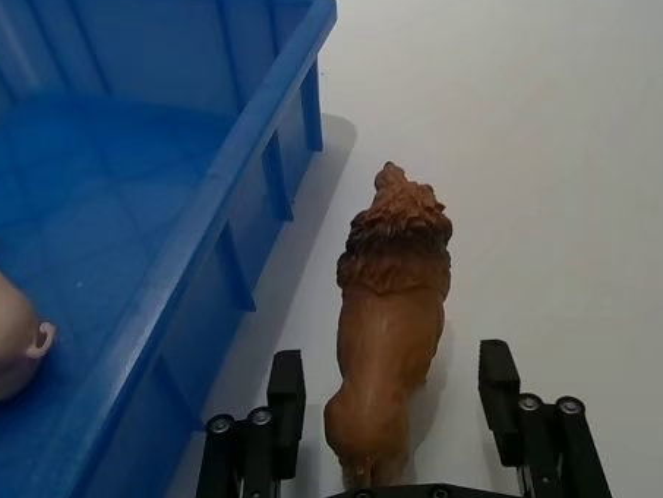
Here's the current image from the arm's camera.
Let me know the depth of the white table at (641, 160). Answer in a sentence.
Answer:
The estimated depth of the white table at (641, 160) from the camera is 27.7 cm.
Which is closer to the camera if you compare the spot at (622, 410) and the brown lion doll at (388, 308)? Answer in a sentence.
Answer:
In the depth comparison of the spot at (622, 410) and the brown lion doll at (388, 308), the closer one is the brown lion doll at (388, 308).
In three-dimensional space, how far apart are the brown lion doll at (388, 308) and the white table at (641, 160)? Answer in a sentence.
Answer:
A straight line from the brown lion doll at (388, 308) to the white table at (641, 160) would be 19.2 cm long.
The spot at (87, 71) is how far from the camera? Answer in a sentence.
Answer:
The image puts the spot at (87, 71) at a depth of 30.7 cm.
